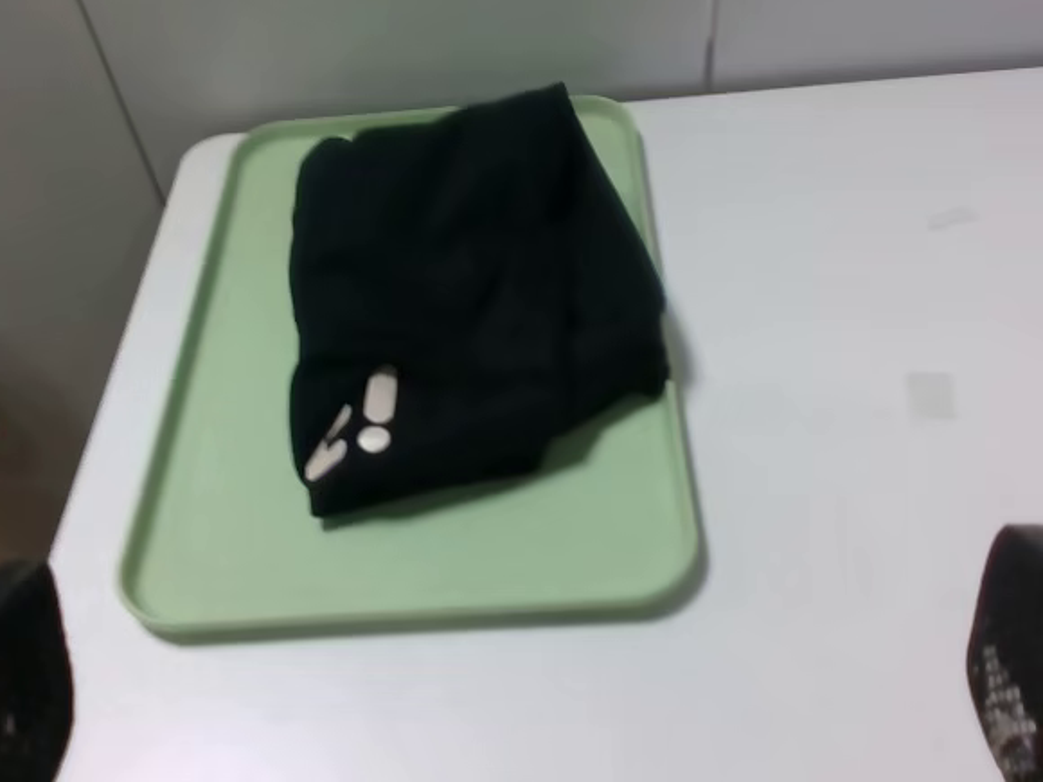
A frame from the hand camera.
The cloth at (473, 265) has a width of 18 centimetres.
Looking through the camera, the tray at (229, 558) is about 52 centimetres away.
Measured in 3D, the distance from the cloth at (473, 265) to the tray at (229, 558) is 19 centimetres.
